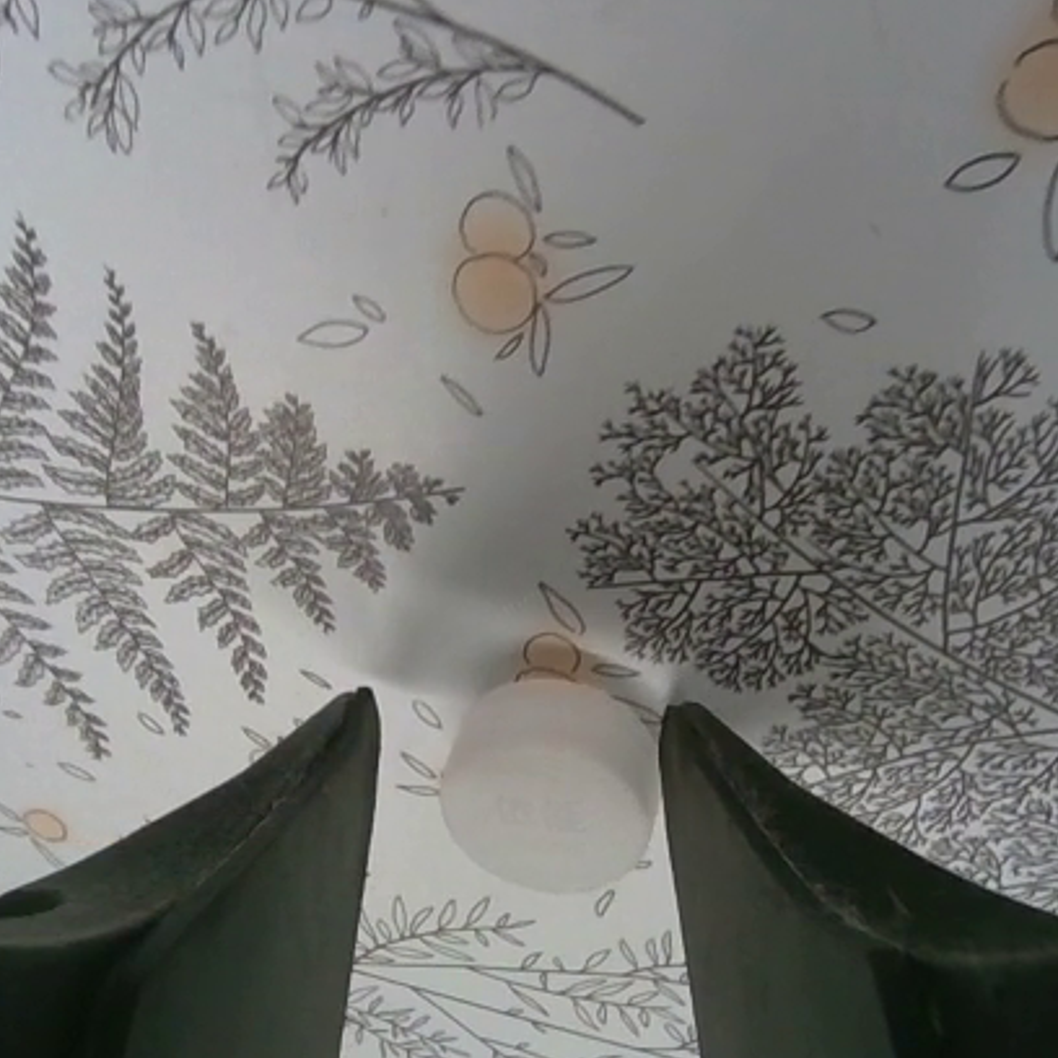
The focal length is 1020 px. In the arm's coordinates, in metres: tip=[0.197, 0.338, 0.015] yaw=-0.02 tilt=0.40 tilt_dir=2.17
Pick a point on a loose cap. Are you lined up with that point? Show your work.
Loose cap: at (551, 787)
Spot straight below the gripper: (516, 718)
Error right in the image ≈ 0.006 m
Error up in the image ≈ -0.008 m
Image right, in the arm's axes = (cos(yaw), sin(yaw)) = (cos(-0.02), sin(-0.02)) = (1.000, -0.020)
Image up, in the arm's axes = (-sin(yaw), cos(yaw)) = (0.020, 1.000)
Move = error right × image right + error up × image up = 0.006 × (1.000, -0.020) + (-0.008) × (0.020, 1.000) = (0.006, -0.008) m
New position = tip + move = (0.197, 0.338) + (0.006, -0.008) = (0.203, 0.330) m
Distance to move = √(0.006² + (-0.008)²) = 0.010 m
Lined up (within 0.02 m)? 0.010 < 0.02, so yes
